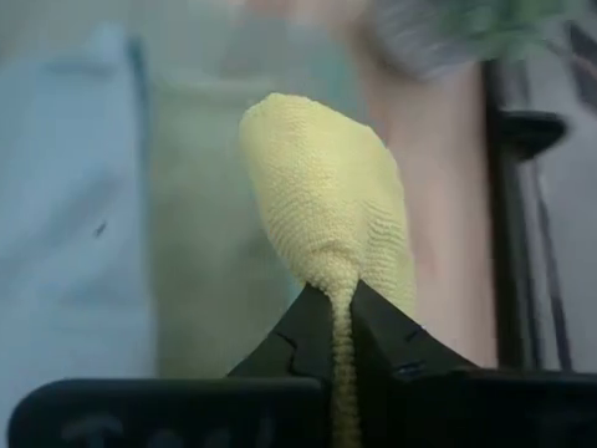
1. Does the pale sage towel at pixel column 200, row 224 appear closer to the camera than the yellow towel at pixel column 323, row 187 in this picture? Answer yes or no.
no
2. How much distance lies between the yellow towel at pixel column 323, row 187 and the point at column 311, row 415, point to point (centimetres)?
8
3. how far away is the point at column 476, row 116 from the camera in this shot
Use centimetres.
37
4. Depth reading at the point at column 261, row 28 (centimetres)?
29
